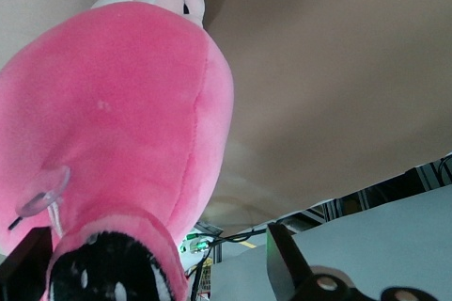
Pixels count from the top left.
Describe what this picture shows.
A pink plush toy with a dark, mouth-like patch fills the left side of the view close to the camera, with black gripper parts along the bottom edge and cables and a pale surface behind.
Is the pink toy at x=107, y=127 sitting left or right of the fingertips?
left
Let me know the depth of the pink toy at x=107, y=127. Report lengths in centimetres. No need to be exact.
17 cm
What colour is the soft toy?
The soft toy is pink.
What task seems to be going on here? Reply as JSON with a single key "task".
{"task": "handling a plush toy with a gripper"}
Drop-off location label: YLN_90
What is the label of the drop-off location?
The drop-off location label is YLN_90.
